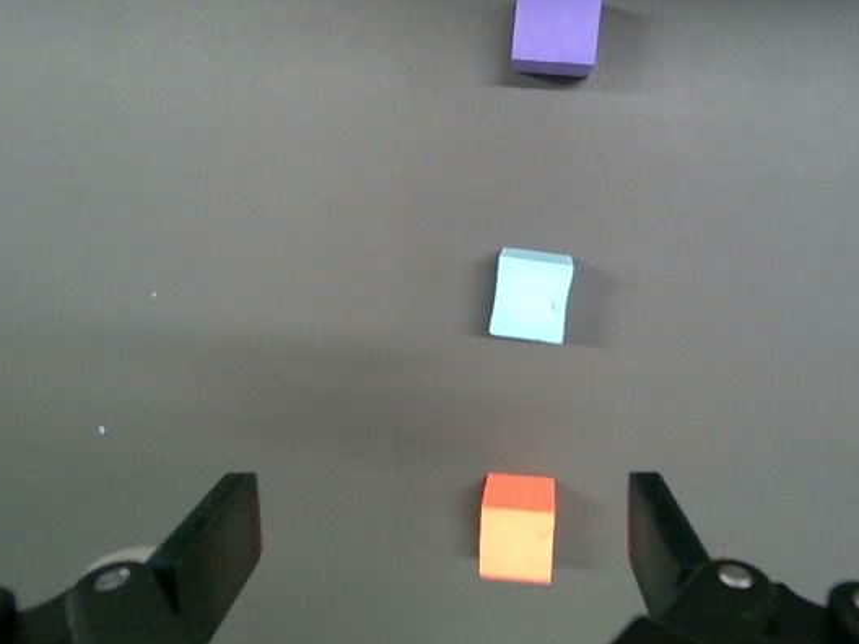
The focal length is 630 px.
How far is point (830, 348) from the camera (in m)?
0.530
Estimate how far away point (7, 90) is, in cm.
57.5
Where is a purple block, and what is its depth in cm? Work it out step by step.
Position in the image: (557, 8)
Opposite edges: (514, 21), (597, 29)
Apparent size = √((597 − 514)² + (29 − 21)²) = 83 px
True size ≈ 6.1 cm
Distance from the camera = focal length × true size / apparent size = 630 × 6.1 / 83 = 46.3 cm
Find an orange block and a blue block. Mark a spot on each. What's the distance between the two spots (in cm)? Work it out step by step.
Orange block: pixel (518, 522), depth ≈ 52.2 cm
Blue block: pixel (536, 278), depth ≈ 50.6 cm
Offset across the image ≈ 20.3 cm
Depth offset = 52.2 − 50.6 = 1.6 cm
Total distance = √(offset across the image² + depth offset²) = √(20.3² + 1.6²) = 20.4 cm
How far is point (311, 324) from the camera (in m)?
0.576
